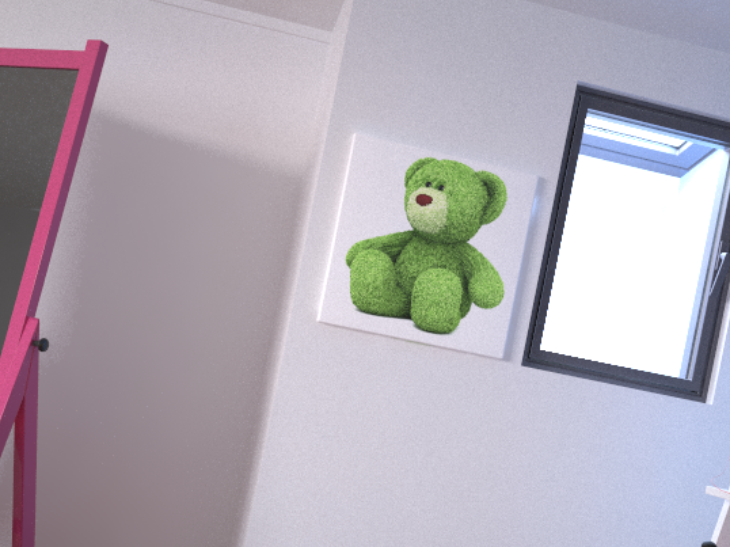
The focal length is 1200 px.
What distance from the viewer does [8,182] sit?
2.59 metres

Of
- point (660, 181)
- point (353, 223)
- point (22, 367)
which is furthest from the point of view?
point (660, 181)

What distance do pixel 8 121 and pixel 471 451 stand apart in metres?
1.28

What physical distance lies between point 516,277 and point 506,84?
1.49 feet

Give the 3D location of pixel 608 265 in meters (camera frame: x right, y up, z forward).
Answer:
(0.60, 0.02, 2.96)

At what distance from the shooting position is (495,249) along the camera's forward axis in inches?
112

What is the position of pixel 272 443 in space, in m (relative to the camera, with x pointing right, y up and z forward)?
(-0.21, -0.39, 2.74)

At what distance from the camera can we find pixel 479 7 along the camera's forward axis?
2875 mm

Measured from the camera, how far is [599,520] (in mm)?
2865

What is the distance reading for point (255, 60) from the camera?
124 inches

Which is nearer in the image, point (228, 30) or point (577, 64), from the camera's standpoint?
point (577, 64)

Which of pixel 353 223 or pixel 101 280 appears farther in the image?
pixel 101 280

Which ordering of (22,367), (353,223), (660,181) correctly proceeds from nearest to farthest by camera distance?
1. (22,367)
2. (353,223)
3. (660,181)

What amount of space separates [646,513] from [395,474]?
24.9 inches

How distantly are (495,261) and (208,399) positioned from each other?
0.83m

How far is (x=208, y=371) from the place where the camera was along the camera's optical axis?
3.09m

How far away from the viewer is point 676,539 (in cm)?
290

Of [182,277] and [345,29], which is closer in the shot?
[345,29]

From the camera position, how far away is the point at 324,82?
122 inches

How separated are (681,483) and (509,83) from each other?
1051 mm

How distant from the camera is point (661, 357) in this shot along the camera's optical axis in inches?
117

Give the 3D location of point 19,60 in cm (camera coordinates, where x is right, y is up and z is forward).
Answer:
(-75, 46, 267)

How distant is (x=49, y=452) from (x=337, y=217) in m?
0.96
